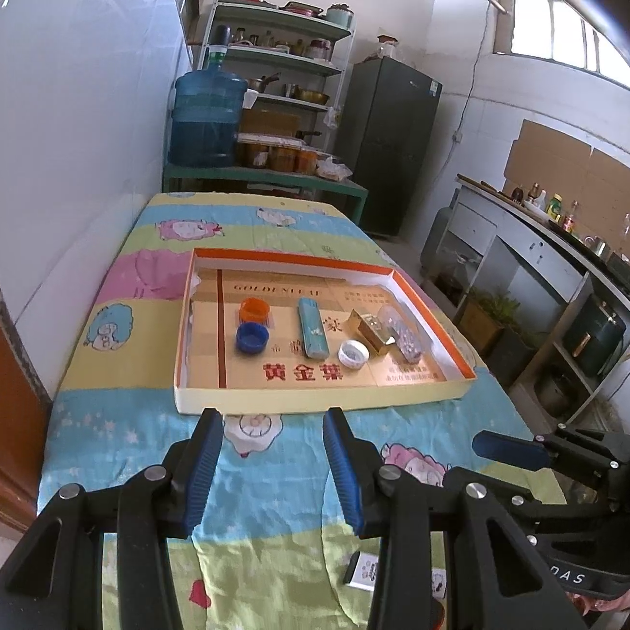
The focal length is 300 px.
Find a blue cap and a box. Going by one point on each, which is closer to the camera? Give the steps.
Blue cap: at (252, 335), depth ≈ 29.1 cm
Box: at (212, 375), depth ≈ 25.3 cm
Depths: 25.3 < 29.1
Answer: box
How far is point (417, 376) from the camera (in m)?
0.30
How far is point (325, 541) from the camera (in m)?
0.16
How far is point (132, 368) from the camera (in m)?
0.24
